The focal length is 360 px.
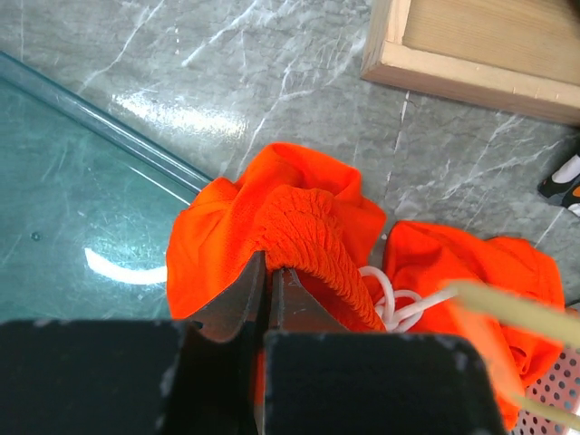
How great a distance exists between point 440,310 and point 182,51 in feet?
0.977

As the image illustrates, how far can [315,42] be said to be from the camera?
296mm

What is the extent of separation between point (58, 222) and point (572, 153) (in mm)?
476

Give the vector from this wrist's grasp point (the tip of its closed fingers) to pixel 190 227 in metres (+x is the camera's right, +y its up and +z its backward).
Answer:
(-0.059, 0.013, -0.084)

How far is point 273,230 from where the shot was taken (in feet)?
0.485

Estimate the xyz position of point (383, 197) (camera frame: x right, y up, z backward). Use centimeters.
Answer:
(8.7, 2.1, -32.5)

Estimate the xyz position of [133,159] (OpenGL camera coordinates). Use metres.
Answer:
(-0.129, 0.051, -0.294)

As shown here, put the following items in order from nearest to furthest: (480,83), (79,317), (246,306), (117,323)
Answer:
1. (117,323)
2. (246,306)
3. (480,83)
4. (79,317)

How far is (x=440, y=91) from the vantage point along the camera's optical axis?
0.973 feet

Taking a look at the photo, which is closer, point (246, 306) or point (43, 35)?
point (246, 306)

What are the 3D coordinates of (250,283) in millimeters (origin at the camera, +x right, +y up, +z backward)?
(-12, -19, -107)

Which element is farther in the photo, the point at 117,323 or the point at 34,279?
the point at 34,279

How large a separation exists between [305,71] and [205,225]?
163 millimetres

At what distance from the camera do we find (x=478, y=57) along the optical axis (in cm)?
30.8

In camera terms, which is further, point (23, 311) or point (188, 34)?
point (23, 311)

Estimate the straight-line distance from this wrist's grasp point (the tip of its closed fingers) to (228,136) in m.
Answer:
0.181

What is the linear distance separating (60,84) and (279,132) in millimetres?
179

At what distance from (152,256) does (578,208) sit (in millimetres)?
404

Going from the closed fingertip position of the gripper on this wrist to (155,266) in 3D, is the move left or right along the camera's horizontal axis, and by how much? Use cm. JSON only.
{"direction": "left", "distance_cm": 11.2}

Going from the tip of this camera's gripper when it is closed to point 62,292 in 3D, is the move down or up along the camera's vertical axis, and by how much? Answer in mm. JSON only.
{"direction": "down", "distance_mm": 46}

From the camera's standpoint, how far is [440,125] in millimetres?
320

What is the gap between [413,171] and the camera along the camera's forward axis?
0.325 m

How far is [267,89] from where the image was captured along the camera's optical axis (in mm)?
298

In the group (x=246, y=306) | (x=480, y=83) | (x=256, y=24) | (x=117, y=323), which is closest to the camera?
(x=117, y=323)

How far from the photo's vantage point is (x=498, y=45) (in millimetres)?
308

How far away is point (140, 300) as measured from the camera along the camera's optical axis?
0.315m

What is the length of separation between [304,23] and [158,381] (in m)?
0.317
